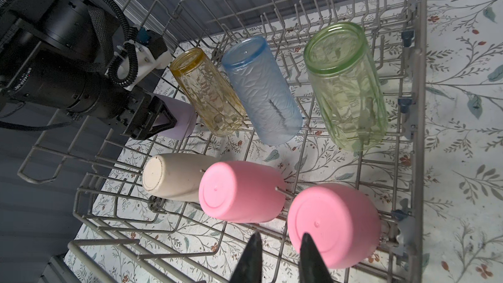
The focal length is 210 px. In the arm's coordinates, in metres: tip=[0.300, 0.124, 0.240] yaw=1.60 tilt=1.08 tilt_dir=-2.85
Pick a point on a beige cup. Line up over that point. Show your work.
Beige cup: pixel (172, 172)
Going straight down, the gripper lands at: (330, 253)
Gap right in the image ≈ -0.216 m
Gap up in the image ≈ 0.094 m
Image right, in the arm's axes = (cos(yaw), sin(yaw)) = (cos(1.60), sin(1.60)) = (-0.029, 1.000)
Image up, in the arm's axes = (-sin(yaw), cos(yaw)) = (-1.000, -0.029)
Move = gap right · image right + gap up · image up = -0.216 · (-0.029, 1.000) + 0.094 · (-1.000, -0.029) = (-0.088, -0.219) m
Target = tip + move = (0.300, 0.124) + (-0.088, -0.219) = (0.212, -0.095) m
Length of the move = √((-0.088)² + (-0.219)²) = 0.236 m
Lined up to begin with (within 0.02 m)? 0.236 ≥ 0.02, so no
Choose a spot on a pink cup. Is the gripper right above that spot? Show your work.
Pink cup: pixel (238, 196)
Going straight down, the gripper lands at: (330, 253)
Gap right in the image ≈ -0.097 m
Gap up in the image ≈ 0.052 m
Image right, in the arm's axes = (cos(yaw), sin(yaw)) = (cos(1.60), sin(1.60)) = (-0.029, 1.000)
Image up, in the arm's axes = (-sin(yaw), cos(yaw)) = (-1.000, -0.029)
Move = gap right · image right + gap up · image up = -0.097 · (-0.029, 1.000) + 0.052 · (-1.000, -0.029) = (-0.049, -0.099) m
Target = tip + move = (0.300, 0.124) + (-0.049, -0.099) = (0.251, 0.025) m
Length of the move = √((-0.049)² + (-0.099)²) = 0.110 m
Lined up (within 0.02 m)? 0.110 ≥ 0.02, so no
